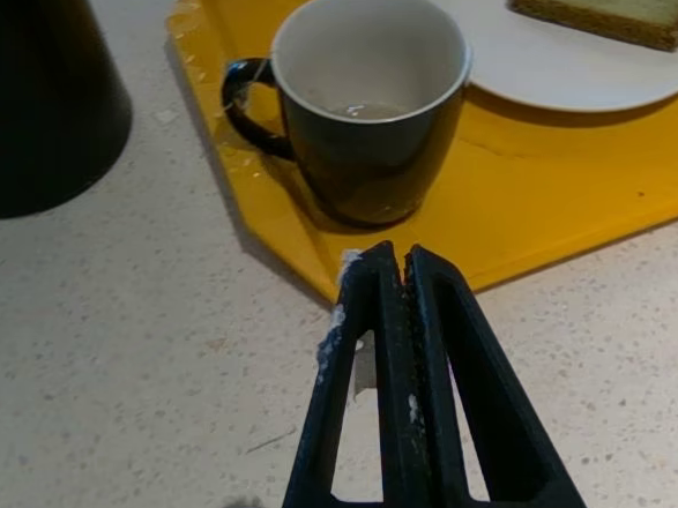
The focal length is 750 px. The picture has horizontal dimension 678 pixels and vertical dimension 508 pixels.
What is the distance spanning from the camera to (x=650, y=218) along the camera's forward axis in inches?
16.16

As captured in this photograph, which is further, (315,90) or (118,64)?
(118,64)

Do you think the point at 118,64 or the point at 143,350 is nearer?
the point at 143,350

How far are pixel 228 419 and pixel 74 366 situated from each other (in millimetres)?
84

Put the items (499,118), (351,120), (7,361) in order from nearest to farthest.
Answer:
(351,120), (7,361), (499,118)

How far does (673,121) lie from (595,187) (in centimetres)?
7.6

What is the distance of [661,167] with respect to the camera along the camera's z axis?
1.447 feet

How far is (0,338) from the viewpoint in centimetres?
37.5

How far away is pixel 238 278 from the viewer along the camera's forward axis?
39.1cm

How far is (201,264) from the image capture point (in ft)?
1.300

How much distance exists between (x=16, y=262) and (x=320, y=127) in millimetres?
189

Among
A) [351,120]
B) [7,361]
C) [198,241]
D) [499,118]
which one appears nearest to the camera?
[351,120]

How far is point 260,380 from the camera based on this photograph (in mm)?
357

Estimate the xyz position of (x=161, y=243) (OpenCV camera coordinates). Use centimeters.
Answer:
(-9.7, -0.6, 40.5)

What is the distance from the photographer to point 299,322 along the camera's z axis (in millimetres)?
375

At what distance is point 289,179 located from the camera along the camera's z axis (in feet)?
1.332

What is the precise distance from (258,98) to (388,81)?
7.7cm

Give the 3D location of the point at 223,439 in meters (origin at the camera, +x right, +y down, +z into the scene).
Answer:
(-0.054, 0.086, 0.342)

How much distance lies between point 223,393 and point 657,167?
0.929 ft

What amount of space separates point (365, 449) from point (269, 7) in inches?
12.53

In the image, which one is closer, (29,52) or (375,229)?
(29,52)

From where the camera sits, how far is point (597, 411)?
1.172 ft

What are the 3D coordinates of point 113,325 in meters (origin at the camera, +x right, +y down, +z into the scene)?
(-0.116, 0.036, 0.377)
